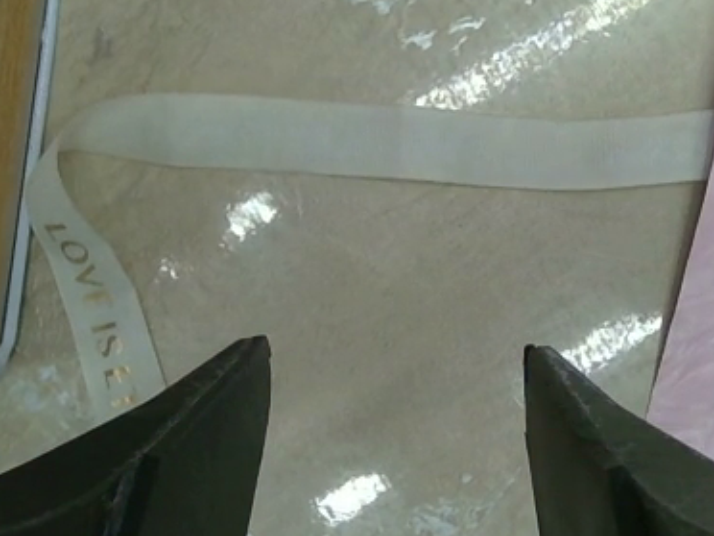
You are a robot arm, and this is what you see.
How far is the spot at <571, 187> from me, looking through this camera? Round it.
26 centimetres
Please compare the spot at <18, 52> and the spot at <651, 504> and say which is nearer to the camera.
the spot at <651, 504>
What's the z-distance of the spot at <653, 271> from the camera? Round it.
26 centimetres
